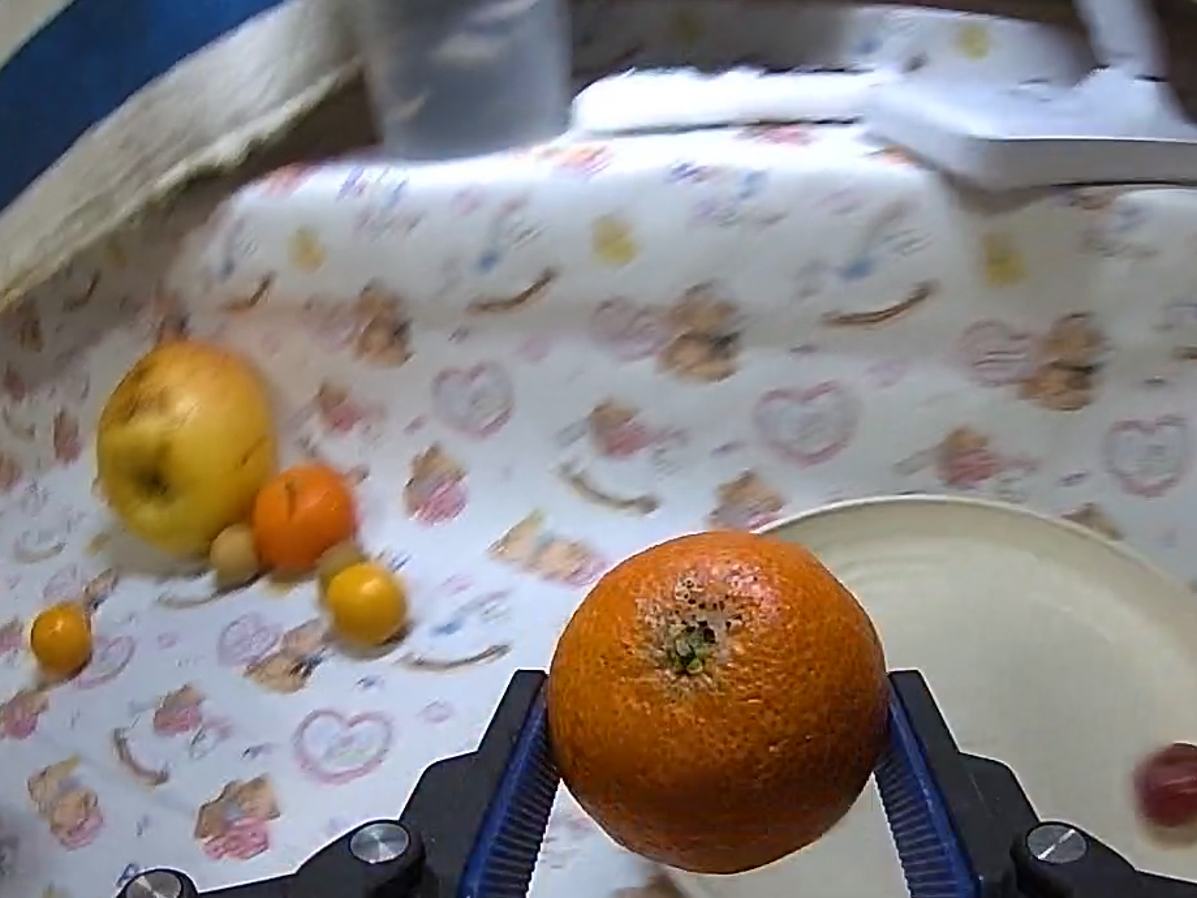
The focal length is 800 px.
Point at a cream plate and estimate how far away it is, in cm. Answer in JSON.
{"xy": [1060, 658], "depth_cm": 24.5}
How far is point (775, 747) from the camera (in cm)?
9.3
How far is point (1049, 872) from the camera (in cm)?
7.1
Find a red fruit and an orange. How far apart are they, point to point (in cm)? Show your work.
Red fruit: at (1176, 782), depth ~ 18.3 cm
Orange: at (714, 687), depth ~ 9.5 cm
Offset across the image ~ 14.0 cm
Depth offset = 18.3 - 9.5 = 8.8 cm
Total distance = sqrt(offset across the image**2 + depth offset**2) = sqrt(14.0**2 + 8.8**2) = 16.5 cm
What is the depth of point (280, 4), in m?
0.243
